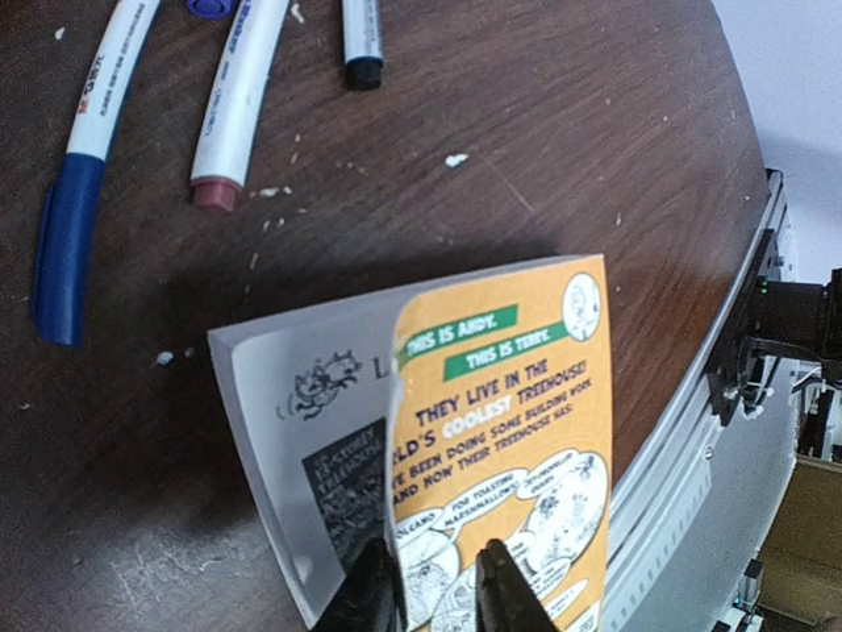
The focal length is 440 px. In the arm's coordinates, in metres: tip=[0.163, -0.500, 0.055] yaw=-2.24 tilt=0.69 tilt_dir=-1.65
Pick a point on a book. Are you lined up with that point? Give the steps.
Book: at (430, 415)
Spot straight below the gripper: (402, 532)
Offset right in the picture: about 0.009 m
Offset up in the picture: about 0.031 m
Picture right, in the arm's axes = (cos(yaw), sin(yaw)) = (cos(-2.24), sin(-2.24)) = (-0.620, -0.784)
Picture up, in the arm's axes = (-sin(yaw), cos(yaw)) = (0.784, -0.620)
Move = offset right * picture right + offset up * picture up = 0.009 * (-0.620, -0.784) + 0.031 * (0.784, -0.620) = (0.019, -0.026) m
New position = tip + move = (0.163, -0.500) + (0.019, -0.026) = (0.182, -0.526) m
Length of the move = sqrt(0.019^2 + (-0.026)^2) = 0.032 m
Lined up (within 0.02 m)? 0.032 >= 0.02, so no
